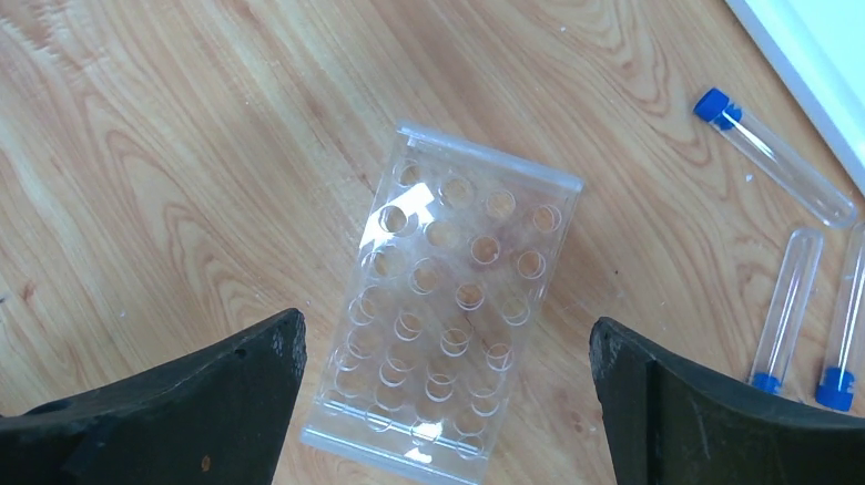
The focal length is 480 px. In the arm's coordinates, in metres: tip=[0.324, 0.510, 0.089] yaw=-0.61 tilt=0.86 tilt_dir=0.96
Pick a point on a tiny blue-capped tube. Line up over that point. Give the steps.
Tiny blue-capped tube: pixel (775, 157)
Spot straight below the gripper: (453, 300)
Error right in the image: about 0.143 m
Error up in the image: about 0.063 m
Image right, in the arm's axes = (cos(yaw), sin(yaw)) = (cos(-0.61), sin(-0.61)) = (0.820, -0.573)
Image up, in the arm's axes = (-sin(yaw), cos(yaw)) = (0.573, 0.820)
Move = error right * image right + error up * image up = 0.143 * (0.820, -0.573) + 0.063 * (0.573, 0.820) = (0.153, -0.030) m
New position = tip + move = (0.324, 0.510) + (0.153, -0.030) = (0.477, 0.480) m
Length of the move = sqrt(0.153^2 + (-0.030)^2) = 0.156 m
Already lined up (within 0.02 m)? 0.156 >= 0.02, so no
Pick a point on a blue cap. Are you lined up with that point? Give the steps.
Blue cap: pixel (716, 104)
Spot straight below the gripper: (453, 300)
Error right in the image: about 0.113 m
Error up in the image: about 0.085 m
Image right, in the arm's axes = (cos(yaw), sin(yaw)) = (cos(-0.61), sin(-0.61)) = (0.820, -0.573)
Image up, in the arm's axes = (-sin(yaw), cos(yaw)) = (0.573, 0.820)
Move = error right * image right + error up * image up = 0.113 * (0.820, -0.573) + 0.085 * (0.573, 0.820) = (0.141, 0.005) m
New position = tip + move = (0.324, 0.510) + (0.141, 0.005) = (0.465, 0.515) m
Length of the move = sqrt(0.141^2 + 0.005^2) = 0.141 m
Lined up (within 0.02 m)? 0.141 >= 0.02, so no
